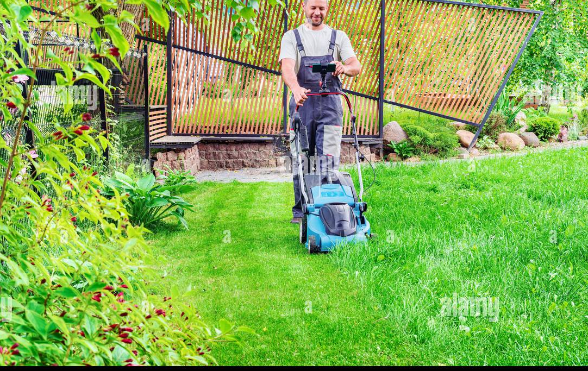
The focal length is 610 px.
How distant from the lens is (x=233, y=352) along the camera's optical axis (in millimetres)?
2883

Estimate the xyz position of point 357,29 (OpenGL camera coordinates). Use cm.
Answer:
(97, 238, -924)

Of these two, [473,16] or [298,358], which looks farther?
[473,16]

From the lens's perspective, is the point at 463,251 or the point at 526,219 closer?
the point at 463,251

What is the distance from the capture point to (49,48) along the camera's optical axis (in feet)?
18.4

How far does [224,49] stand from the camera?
933 cm

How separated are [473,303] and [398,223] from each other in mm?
1930

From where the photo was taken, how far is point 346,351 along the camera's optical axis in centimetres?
291

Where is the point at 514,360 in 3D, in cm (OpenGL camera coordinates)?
(99, -79, -269)

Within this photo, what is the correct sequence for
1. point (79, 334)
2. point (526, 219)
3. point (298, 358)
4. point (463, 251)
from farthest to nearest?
point (526, 219) > point (463, 251) > point (298, 358) > point (79, 334)

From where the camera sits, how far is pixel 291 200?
671cm

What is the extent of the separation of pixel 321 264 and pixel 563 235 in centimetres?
178

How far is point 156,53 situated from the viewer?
9.08 metres

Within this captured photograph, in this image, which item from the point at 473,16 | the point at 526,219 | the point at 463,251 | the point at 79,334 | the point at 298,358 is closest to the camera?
the point at 79,334

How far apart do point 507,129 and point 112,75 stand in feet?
25.8

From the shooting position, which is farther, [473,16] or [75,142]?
[473,16]

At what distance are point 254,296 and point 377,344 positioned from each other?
0.93 m

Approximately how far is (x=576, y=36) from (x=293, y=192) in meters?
7.60

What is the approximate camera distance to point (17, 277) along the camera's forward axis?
4.86ft

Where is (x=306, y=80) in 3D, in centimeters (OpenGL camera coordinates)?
(11, 90, -519)

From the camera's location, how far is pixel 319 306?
11.4 ft

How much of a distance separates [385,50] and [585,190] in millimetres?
4342

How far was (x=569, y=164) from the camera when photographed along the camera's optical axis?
756cm
